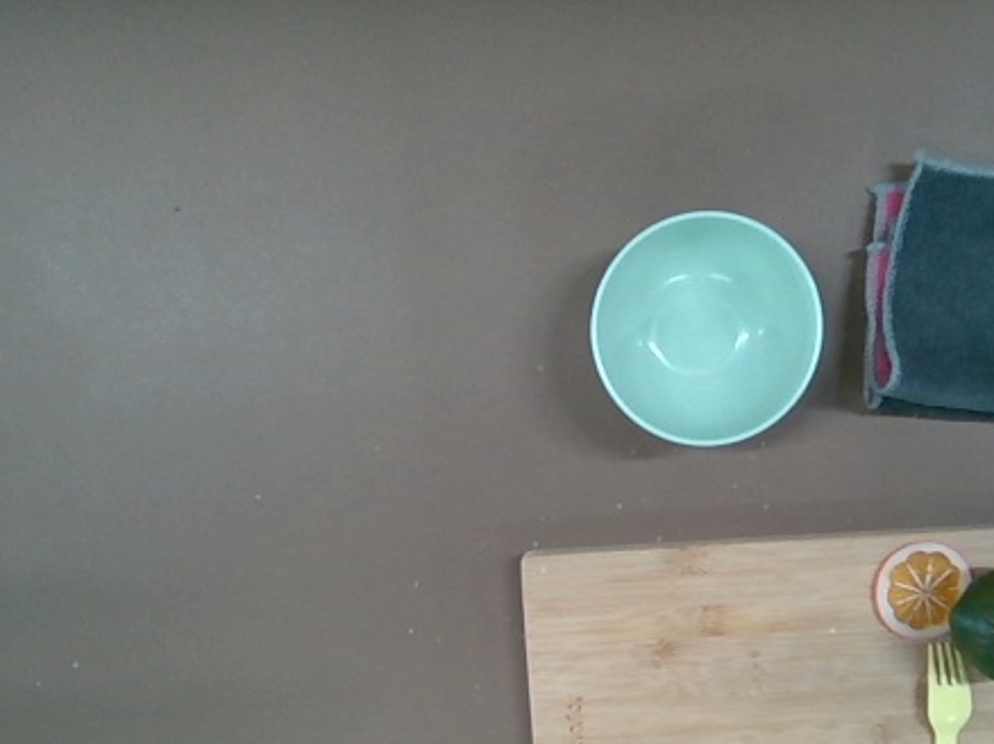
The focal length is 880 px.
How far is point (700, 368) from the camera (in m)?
0.497
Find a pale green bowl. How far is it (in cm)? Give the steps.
Position in the image: (706, 307)
Opposite edges: (624, 411), (788, 247)
Span in pixels = √((788 − 624)² + (411 − 247)²) = 232 px
True span ≈ 11.8 cm
Distance = focal length × true span ÷ span in pixels = 880 × 11.8 ÷ 232 = 44.8 cm
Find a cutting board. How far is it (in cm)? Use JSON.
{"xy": [711, 679], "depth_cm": 52.0}
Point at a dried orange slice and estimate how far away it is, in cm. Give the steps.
Position in the image: (922, 577)
Opposite edges: (898, 634), (938, 543)
Span in pixels = √((938 − 898)² + (634 − 543)²) = 99 px
True span ≈ 5.8 cm
Distance = focal length × true span ÷ span in pixels = 880 × 5.8 ÷ 99 = 51.6 cm
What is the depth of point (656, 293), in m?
0.485
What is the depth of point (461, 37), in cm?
48.3
